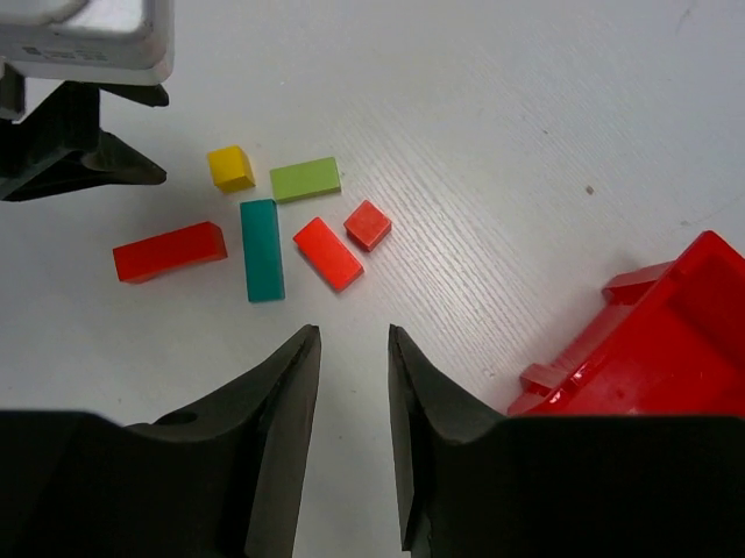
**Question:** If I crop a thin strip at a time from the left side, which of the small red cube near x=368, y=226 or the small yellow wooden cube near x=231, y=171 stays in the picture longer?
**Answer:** The small red cube

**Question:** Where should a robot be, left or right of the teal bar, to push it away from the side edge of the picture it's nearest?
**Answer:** Left

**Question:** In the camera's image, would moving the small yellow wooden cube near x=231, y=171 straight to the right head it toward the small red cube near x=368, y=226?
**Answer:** Yes

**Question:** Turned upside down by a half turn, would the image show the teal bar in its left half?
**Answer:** No

